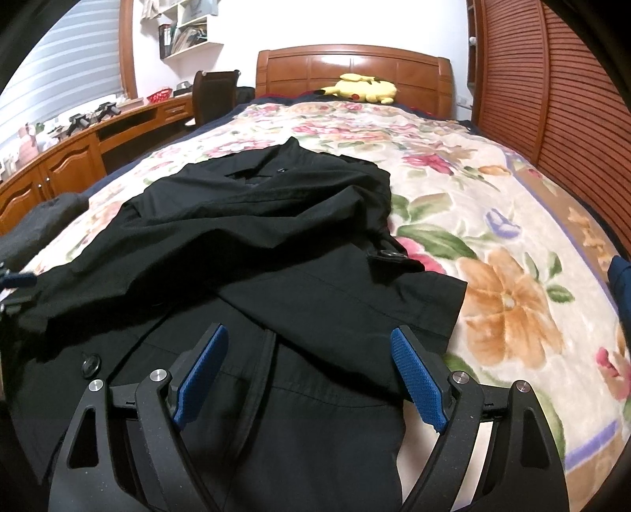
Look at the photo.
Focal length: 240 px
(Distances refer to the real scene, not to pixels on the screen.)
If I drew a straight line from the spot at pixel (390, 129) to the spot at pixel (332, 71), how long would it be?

0.979m

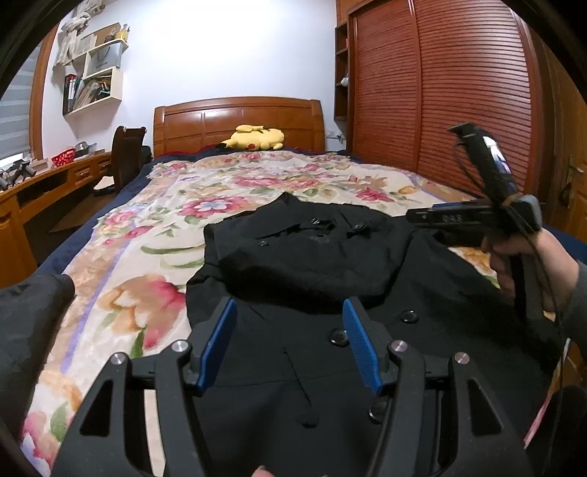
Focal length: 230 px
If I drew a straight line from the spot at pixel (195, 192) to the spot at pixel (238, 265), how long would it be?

0.602m

